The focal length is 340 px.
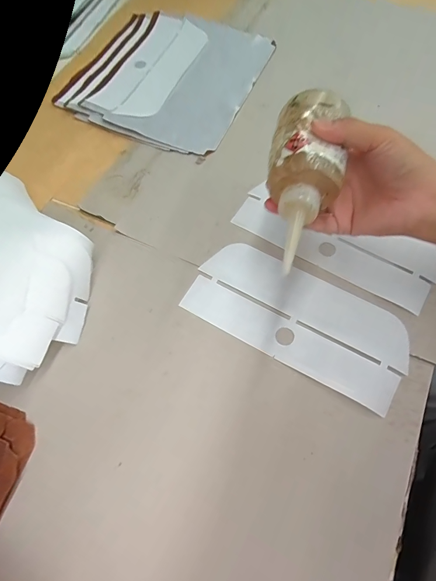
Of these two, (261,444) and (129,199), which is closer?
(261,444)

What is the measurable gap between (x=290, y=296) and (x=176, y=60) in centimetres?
40.5

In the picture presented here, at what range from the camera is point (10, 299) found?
0.312 meters

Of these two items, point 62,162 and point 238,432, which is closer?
point 238,432

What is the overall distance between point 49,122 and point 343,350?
1.552 feet

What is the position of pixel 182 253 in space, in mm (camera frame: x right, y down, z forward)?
(-39, -41, 380)

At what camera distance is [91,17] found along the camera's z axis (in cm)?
56.2

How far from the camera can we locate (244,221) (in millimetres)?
389

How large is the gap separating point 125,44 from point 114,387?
52.1 cm

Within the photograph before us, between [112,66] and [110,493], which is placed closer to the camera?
[110,493]

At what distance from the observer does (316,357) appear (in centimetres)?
32.1

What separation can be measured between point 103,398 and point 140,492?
0.087m

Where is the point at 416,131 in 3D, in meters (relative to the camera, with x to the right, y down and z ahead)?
(0.470, -0.377, 0.800)

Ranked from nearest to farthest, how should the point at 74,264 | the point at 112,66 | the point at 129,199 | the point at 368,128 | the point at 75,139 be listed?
the point at 368,128
the point at 74,264
the point at 129,199
the point at 75,139
the point at 112,66

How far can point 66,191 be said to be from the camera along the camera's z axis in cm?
42.6

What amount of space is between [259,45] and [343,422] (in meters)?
0.531

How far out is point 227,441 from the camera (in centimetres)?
30.6

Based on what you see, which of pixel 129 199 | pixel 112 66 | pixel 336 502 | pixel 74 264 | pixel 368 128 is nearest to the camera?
pixel 368 128

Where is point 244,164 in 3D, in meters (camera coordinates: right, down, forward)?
(0.042, -0.195, 0.532)

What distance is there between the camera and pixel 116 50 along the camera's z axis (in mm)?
534

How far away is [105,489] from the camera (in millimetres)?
284

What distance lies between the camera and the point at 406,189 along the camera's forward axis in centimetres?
25.7

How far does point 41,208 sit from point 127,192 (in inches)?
4.14
